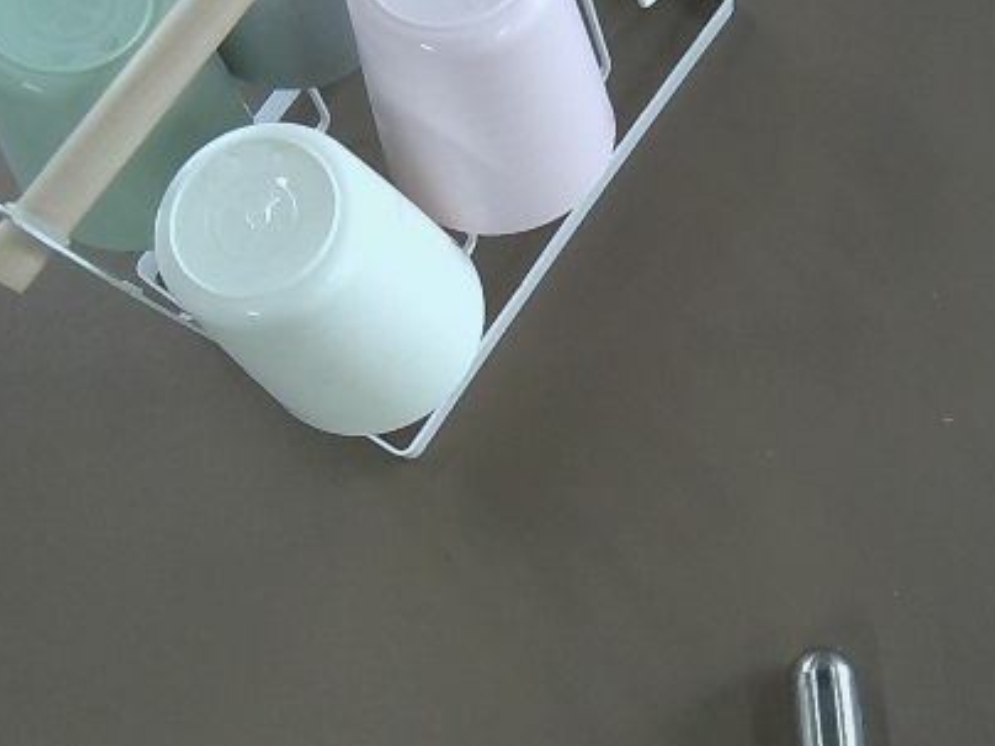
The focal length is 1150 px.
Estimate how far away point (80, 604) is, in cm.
43.6
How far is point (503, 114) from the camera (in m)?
0.32
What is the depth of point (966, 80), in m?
0.47
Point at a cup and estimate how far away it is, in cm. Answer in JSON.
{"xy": [299, 257], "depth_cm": 28.6}
